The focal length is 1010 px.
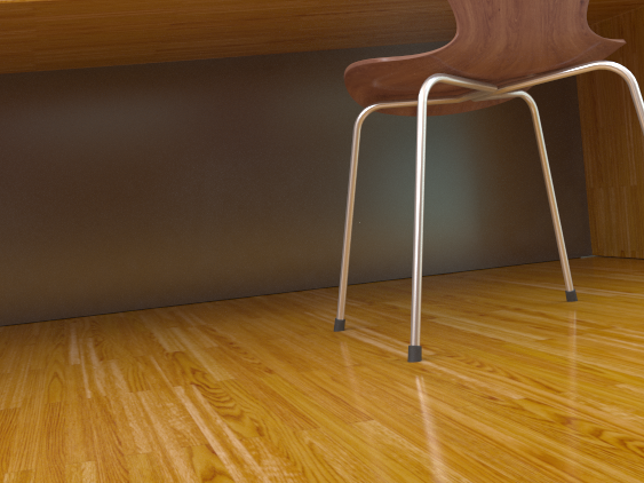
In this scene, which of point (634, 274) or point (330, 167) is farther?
point (330, 167)

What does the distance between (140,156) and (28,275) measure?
37 cm

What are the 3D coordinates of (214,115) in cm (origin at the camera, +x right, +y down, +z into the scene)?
(-25, -29, 233)

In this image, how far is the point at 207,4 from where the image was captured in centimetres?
170

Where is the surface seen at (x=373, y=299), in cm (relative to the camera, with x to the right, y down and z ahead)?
(10, 12, 206)

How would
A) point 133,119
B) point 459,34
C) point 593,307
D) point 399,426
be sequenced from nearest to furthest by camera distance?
point 399,426
point 459,34
point 593,307
point 133,119

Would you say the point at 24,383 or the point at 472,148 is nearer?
the point at 24,383

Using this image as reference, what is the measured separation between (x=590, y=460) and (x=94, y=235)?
1.66 metres

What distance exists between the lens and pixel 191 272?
7.62ft

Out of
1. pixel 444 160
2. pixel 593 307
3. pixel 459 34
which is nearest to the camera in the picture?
pixel 459 34

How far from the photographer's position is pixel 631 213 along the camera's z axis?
7.81ft

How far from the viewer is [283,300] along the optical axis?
221cm

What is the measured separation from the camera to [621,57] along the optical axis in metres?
2.35

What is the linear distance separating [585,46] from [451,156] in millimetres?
1091

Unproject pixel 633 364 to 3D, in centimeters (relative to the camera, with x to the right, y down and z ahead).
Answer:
(34, 13, 114)

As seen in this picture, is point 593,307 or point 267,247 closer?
point 593,307

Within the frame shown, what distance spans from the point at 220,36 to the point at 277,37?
15cm

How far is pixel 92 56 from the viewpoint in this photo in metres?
2.11

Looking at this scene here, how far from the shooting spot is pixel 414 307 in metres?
1.29

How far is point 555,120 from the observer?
8.34 feet

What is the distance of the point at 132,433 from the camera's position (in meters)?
1.01

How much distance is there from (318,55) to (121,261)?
2.19 feet

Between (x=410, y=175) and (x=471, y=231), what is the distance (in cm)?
21
